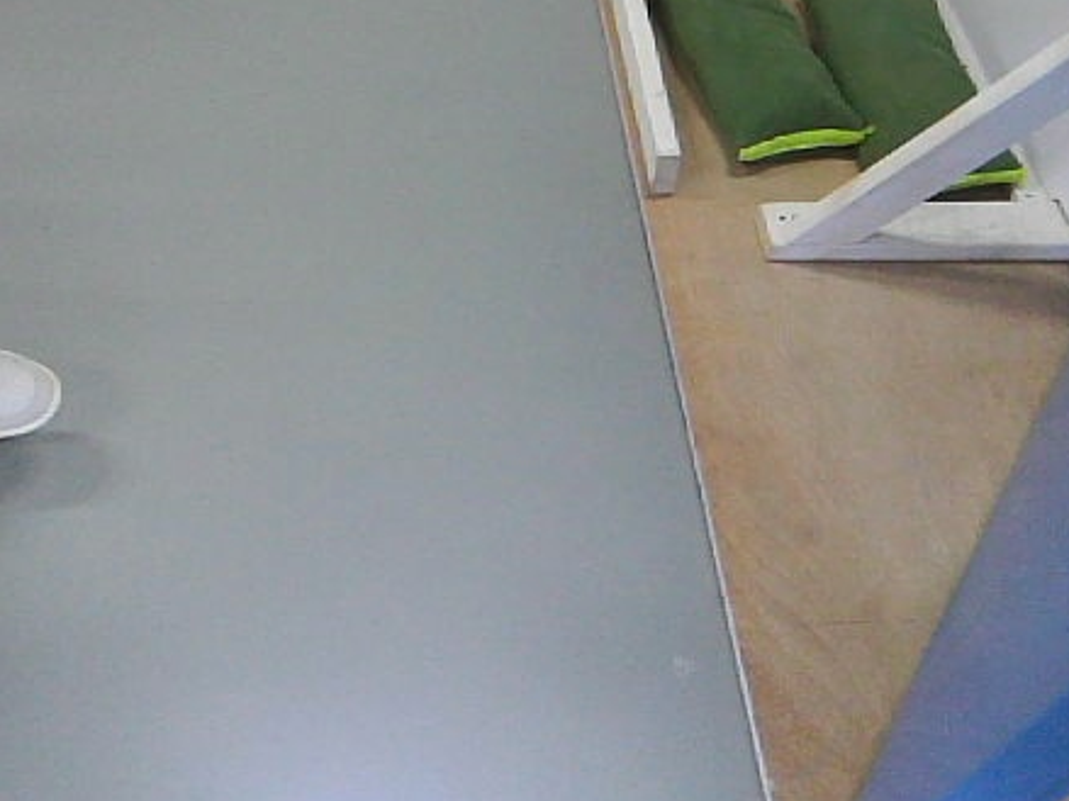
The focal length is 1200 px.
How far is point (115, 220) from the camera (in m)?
1.718
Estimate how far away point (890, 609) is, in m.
1.323
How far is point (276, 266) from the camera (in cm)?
166.1
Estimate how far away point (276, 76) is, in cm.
193.0
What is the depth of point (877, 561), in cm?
136.2
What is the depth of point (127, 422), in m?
1.503
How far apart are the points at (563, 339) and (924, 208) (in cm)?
55.0
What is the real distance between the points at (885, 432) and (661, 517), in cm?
31.5
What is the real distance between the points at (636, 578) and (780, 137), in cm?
71.0
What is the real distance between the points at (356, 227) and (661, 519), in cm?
59.6
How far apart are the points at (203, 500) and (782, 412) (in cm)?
72.3
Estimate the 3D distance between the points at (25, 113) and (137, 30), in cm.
26.0
